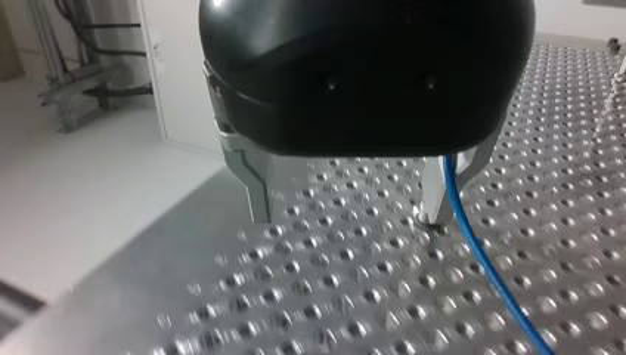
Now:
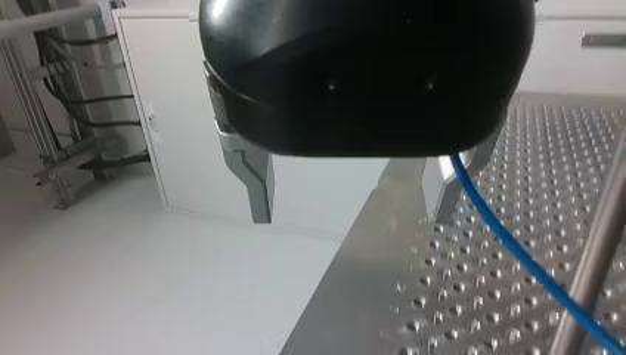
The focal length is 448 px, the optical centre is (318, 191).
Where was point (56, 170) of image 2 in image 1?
[61, 93]
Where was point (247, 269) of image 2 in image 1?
hidden
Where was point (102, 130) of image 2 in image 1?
[109, 58]
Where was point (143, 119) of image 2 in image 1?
[148, 48]
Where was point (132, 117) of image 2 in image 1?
[139, 47]
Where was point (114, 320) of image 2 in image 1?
[104, 235]
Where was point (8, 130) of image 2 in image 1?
[18, 51]
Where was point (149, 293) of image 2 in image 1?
[140, 216]
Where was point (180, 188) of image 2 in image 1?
[180, 122]
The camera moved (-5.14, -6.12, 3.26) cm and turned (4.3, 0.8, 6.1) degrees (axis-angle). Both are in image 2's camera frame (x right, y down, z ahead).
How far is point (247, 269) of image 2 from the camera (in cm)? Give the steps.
In image 1: hidden, so can't triangulate
Estimated depth ≈ 134.6 cm
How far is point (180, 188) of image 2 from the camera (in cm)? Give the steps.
In image 1: (180, 122)
Lens distortion: small
With the camera's turn undone = (180, 122) rotated by (-4.3, -0.8, -6.1) degrees = (169, 171)
Shift in y = 171 − 188 = -17 px
Pixels from centre = 171 − 191 = -20 px
Depth = (focal length × move down − pixels from centre × move ahead) ÷ shift = (448 × (-6.12) − (-20) × 3.26) ÷ (-17) = (-2741.76 − (-65.2)) ÷ (-17) = -2676.56 ÷ (-17) = 157.4 cm
